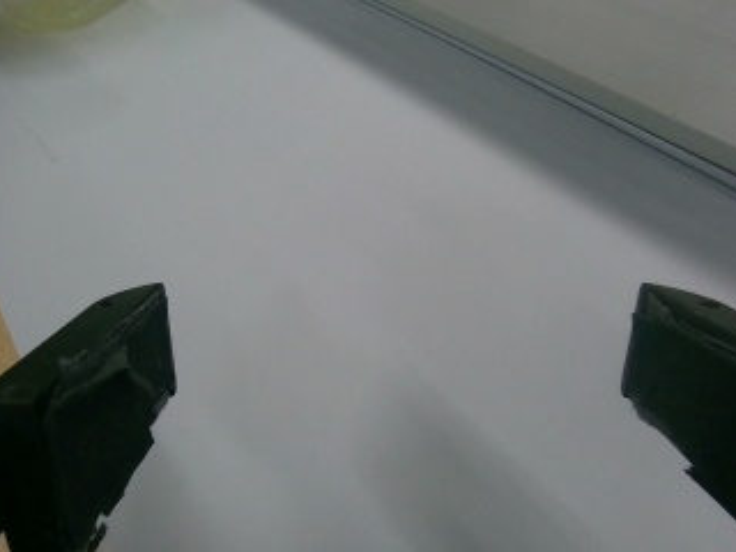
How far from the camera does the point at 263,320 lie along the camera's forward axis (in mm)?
174

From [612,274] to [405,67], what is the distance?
14.7cm

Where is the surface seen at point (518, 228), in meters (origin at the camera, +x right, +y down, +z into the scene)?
(0.057, -0.018, 0.192)

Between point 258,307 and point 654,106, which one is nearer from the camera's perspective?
point 258,307

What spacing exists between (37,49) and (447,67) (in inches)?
9.25

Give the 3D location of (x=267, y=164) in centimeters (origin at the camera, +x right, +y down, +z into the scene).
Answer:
(-4.4, -4.9, 21.9)

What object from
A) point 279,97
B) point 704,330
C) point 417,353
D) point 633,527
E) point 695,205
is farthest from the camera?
point 279,97

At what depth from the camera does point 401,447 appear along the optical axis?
0.147 m

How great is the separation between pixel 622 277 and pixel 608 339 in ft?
0.087

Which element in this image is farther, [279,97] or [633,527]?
[279,97]

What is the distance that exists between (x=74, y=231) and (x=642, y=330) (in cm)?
20.5

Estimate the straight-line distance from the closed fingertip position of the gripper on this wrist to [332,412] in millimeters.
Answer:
57

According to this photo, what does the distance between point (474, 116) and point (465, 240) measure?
0.074 m

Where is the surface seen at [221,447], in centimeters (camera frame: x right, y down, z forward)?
(-4.4, 5.2, 14.9)

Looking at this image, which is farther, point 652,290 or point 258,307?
point 258,307

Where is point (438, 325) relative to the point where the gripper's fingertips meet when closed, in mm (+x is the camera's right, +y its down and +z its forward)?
(18, 10, 57)

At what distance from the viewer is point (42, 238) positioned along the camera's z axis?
19.9cm

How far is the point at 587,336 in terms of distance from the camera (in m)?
0.165

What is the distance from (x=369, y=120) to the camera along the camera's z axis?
0.233m

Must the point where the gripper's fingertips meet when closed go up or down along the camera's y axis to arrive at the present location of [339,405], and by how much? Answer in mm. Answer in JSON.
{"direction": "down", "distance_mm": 34}

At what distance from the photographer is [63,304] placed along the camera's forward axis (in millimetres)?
180

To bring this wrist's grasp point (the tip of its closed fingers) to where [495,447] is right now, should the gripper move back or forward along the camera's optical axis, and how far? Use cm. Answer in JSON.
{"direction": "forward", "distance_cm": 3.3}

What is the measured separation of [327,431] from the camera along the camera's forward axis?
0.150 m

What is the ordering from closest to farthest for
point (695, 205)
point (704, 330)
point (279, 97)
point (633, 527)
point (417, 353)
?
point (704, 330) → point (633, 527) → point (417, 353) → point (695, 205) → point (279, 97)

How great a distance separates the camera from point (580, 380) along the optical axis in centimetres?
15.6

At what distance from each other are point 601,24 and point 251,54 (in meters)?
0.177

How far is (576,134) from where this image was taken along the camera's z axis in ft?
0.721
